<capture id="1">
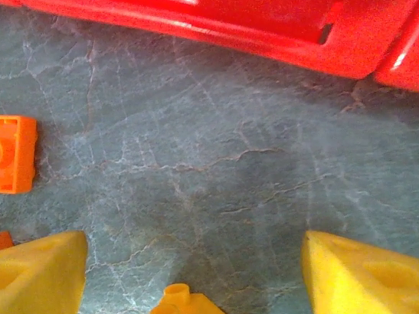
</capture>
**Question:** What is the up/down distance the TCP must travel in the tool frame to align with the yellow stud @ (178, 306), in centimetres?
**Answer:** down 3.1 cm

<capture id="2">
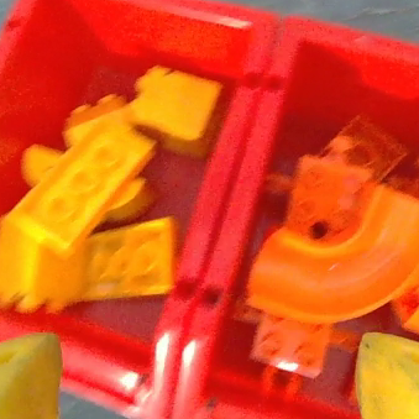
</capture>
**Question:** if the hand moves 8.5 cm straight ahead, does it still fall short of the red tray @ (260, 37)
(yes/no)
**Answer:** yes

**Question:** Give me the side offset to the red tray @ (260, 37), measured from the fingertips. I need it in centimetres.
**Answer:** right 2.1 cm

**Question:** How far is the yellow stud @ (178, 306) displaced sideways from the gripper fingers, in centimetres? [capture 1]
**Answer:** left 0.6 cm

